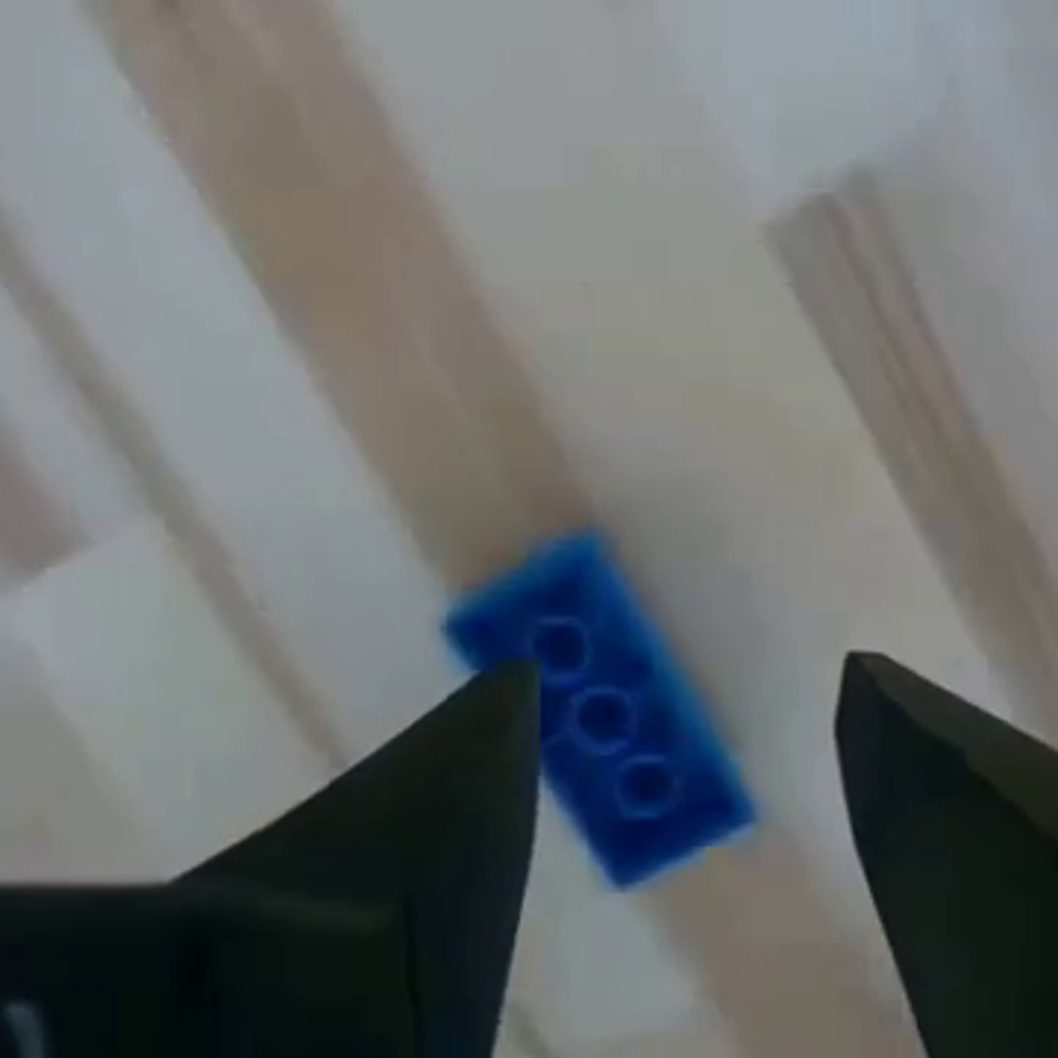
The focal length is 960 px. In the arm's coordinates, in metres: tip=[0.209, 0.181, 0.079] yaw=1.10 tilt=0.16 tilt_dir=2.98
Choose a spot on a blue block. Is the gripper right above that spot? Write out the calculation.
Blue block: pixel (636, 765)
Spot straight below the gripper: (673, 533)
Error right in the image ≈ -0.008 m
Error up in the image ≈ -0.042 m
Image right, in the arm's axes = (cos(yaw), sin(yaw)) = (cos(1.10), sin(1.10)) = (0.454, 0.891)
Image up, in the arm's axes = (-sin(yaw), cos(yaw)) = (-0.891, 0.454)
Move = error right × image right + error up × image up = -0.008 × (0.454, 0.891) + (-0.042) × (-0.891, 0.454) = (0.034, -0.026) m
Target = tip + move = (0.209, 0.181) + (0.034, -0.026) = (0.243, 0.155) m
Distance to move = √(0.034² + (-0.026)²) = 0.043 m
Lined up (within 0.02 m)? 0.043 ≥ 0.02, so no
